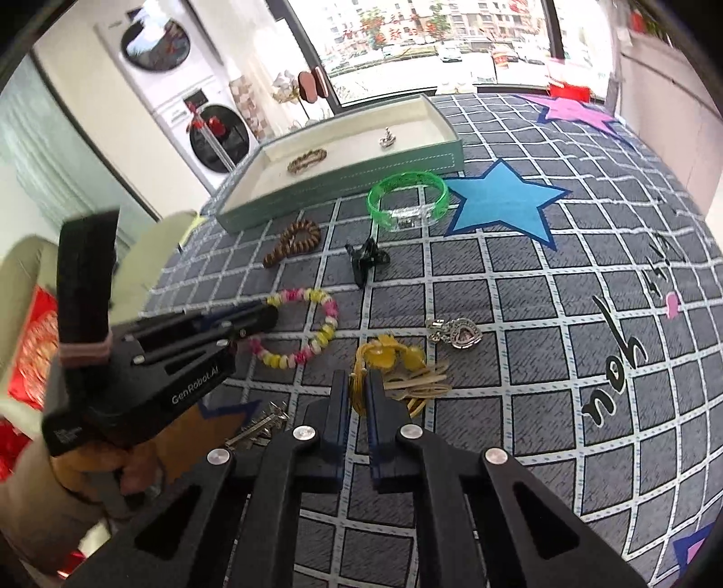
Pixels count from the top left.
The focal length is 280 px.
<question>i need the depth for the silver heart pendant located at (457, 334)
Use m.</question>
<answer>0.157 meters.</answer>
<question>how far is it the silver hair clip located at (260, 428) to the silver heart pendant located at (457, 334)
Use m.</question>
<answer>0.138 meters.</answer>
<question>how far away is the silver hair clip located at (260, 428) from the camera in this shot
Use m.</question>
<answer>0.163 meters.</answer>
